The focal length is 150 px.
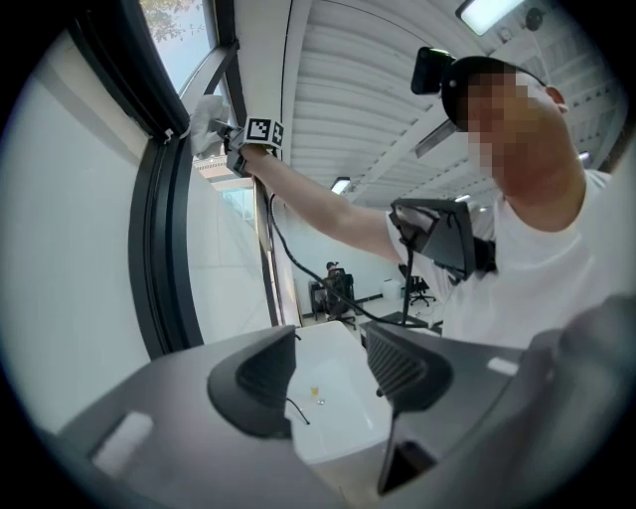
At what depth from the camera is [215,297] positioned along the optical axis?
1.659ft

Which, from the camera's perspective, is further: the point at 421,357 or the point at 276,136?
the point at 276,136

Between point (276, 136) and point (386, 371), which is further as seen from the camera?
point (276, 136)

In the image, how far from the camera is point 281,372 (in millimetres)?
74

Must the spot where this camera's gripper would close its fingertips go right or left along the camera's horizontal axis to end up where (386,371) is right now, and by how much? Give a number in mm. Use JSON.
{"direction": "right", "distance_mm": 31}

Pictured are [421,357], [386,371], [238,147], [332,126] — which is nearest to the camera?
[421,357]

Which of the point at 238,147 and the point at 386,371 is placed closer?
the point at 386,371

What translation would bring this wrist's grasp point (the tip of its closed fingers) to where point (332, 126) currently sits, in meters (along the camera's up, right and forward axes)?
(1.351, 0.122, 1.189)

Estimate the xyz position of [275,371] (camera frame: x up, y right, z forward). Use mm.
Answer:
(-67, -24, 68)

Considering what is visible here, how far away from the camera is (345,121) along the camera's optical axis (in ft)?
4.072

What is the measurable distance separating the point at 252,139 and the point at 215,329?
0.614 metres

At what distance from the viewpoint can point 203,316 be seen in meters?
0.397

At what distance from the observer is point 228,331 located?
0.537 meters

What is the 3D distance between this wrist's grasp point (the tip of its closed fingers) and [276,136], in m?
0.396

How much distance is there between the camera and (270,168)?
0.316 m

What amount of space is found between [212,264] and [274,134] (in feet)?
1.723

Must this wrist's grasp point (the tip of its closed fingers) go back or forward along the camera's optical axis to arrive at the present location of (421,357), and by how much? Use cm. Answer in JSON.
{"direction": "back", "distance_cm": 6.3}

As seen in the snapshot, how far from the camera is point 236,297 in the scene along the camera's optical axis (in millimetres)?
716

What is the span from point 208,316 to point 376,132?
6.959 ft

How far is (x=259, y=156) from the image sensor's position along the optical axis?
12.16 inches

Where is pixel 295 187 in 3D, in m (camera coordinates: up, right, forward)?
(0.142, -0.054, 0.318)

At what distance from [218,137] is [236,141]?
59 millimetres

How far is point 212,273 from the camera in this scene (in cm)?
51.8

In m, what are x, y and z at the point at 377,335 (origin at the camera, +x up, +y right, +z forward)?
(-0.052, 0.035, 0.081)

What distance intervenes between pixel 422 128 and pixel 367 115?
2.401 ft

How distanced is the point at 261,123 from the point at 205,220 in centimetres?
43.5

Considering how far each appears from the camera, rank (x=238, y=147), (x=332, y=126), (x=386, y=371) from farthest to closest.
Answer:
(x=332, y=126)
(x=238, y=147)
(x=386, y=371)
